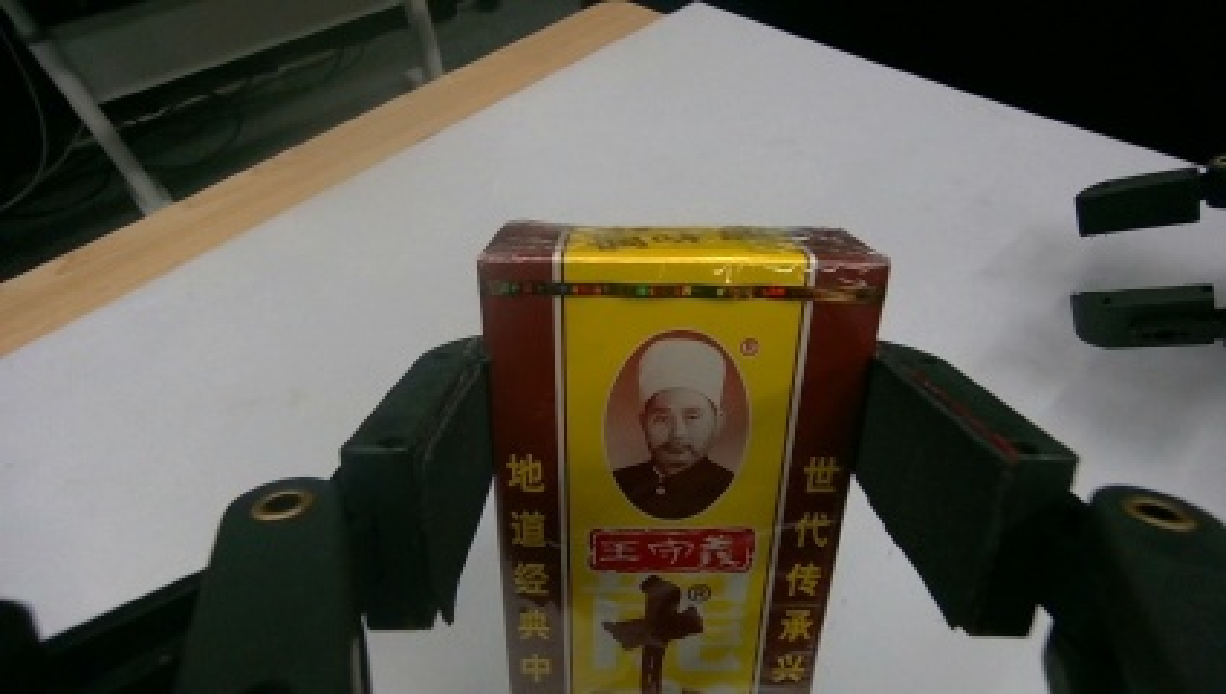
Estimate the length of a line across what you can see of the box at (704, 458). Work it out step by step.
Physical size ≈ 5.3 cm
Edge pixels: (495, 458), (851, 458)
Size in the image = 851 - 495 = 356 px
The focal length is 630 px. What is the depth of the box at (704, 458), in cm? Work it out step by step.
Distance = focal length * physical size / size in the image = 630 * 5.3 / 356 = 9.4 cm
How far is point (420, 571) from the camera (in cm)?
6.9
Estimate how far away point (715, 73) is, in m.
0.421
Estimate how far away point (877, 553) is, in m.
0.215
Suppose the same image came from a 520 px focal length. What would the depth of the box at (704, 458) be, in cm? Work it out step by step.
Distance = focal length * physical size / size in the image = 520 * 5.3 / 356 = 7.7 cm
